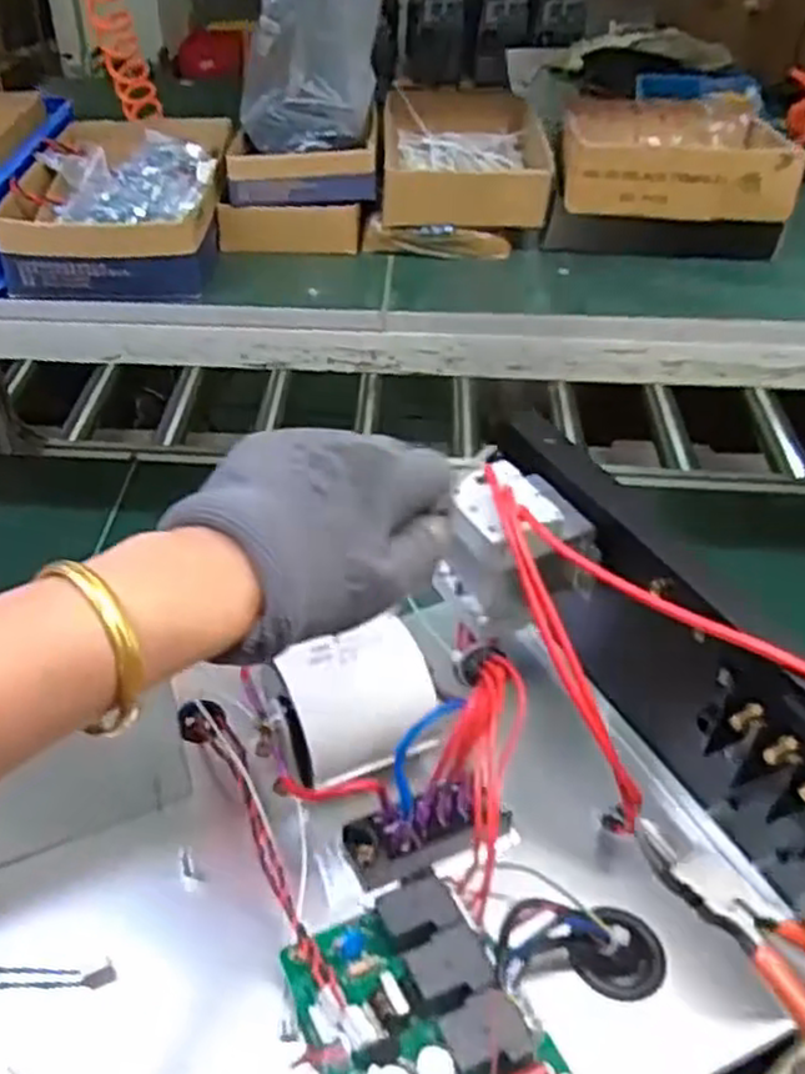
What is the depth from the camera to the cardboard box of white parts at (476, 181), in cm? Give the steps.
Edges: (383, 159), (554, 159)
Actual size parallel to the image plane ≈ 16.0 cm
Size in pixels = 554 − 383 = 171 px
Focal length ≈ 880 px
Depth = focal length × actual size / size in pixels = 880 × 16.0 / 171 = 82.3 cm
